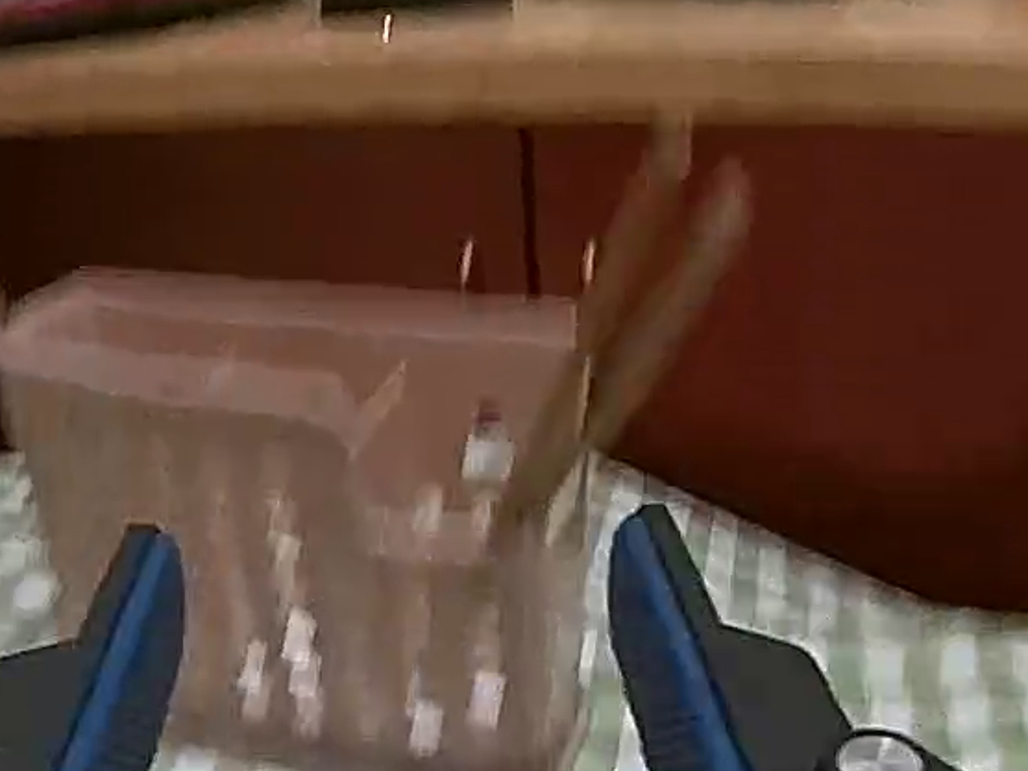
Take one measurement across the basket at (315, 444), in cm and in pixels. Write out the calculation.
Real span ≈ 15.7 cm
Edges: (268, 760), (302, 284)
Span in the image = sqrt((302 - 268)^2 + (760 - 284)^2) = 477 px
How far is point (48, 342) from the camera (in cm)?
37.4
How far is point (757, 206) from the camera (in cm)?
60.7
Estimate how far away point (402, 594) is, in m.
0.305
